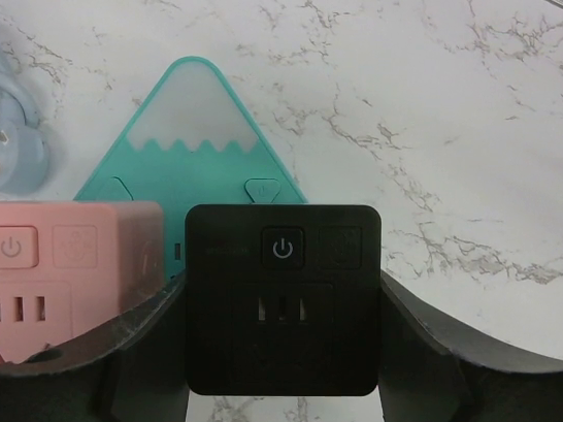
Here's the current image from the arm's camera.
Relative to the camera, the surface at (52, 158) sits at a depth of 22.5 cm.
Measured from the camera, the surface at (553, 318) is 21.9 cm away.
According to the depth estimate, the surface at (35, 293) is 12.5 cm from the camera.
